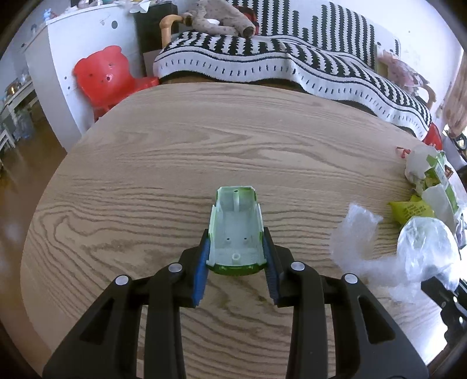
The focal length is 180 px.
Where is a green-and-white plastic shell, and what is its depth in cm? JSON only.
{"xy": [235, 230], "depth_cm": 11.9}
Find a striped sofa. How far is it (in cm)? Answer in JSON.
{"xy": [292, 58], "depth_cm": 58.6}
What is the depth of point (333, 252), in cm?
14.8
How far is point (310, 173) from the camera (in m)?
0.204
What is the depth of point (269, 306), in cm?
12.1
